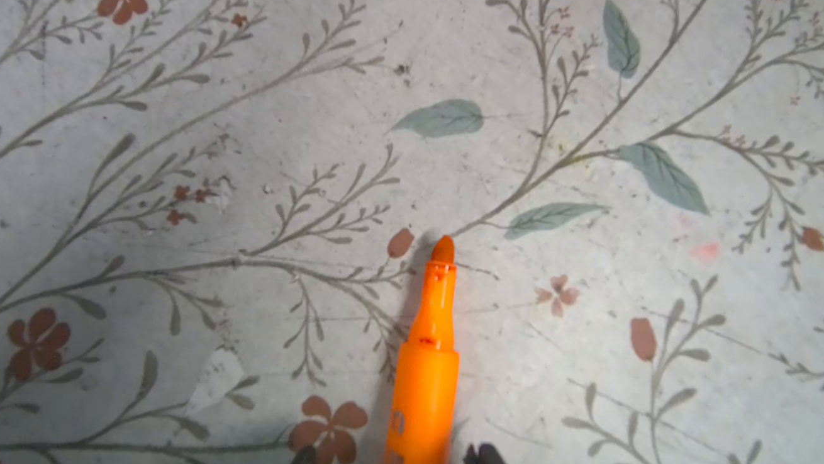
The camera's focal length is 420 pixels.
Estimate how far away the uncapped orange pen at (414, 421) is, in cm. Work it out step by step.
Real span: about 1.4 cm
Endpoints: (390, 418), (452, 426)
Span in the image = sqrt((452 - 390)^2 + (426 - 418)^2) = 63 px
Distance from the camera = focal length * real span / span in the image = 420 * 1.4 / 63 = 9.3 cm
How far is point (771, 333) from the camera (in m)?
0.120
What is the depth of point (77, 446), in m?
0.101
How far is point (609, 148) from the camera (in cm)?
12.4
